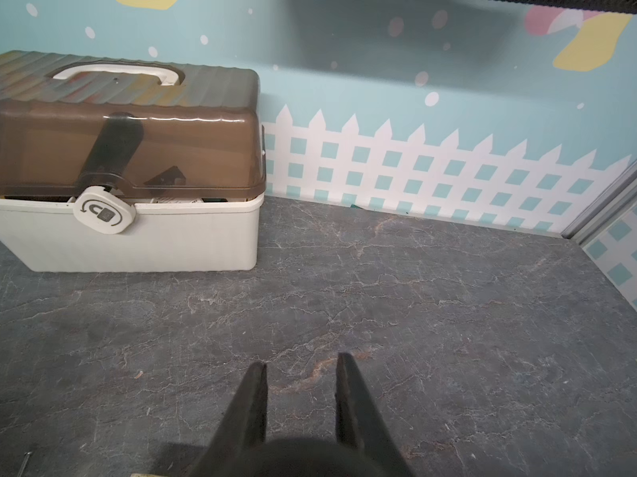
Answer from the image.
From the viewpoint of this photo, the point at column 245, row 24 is 38 cm away.
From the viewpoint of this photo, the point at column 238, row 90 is 29 cm away.
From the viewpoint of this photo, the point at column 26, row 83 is 23 cm away.
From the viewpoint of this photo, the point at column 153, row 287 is 36 cm away.
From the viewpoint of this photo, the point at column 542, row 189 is 57 cm away.
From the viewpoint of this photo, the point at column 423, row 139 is 50 cm away.
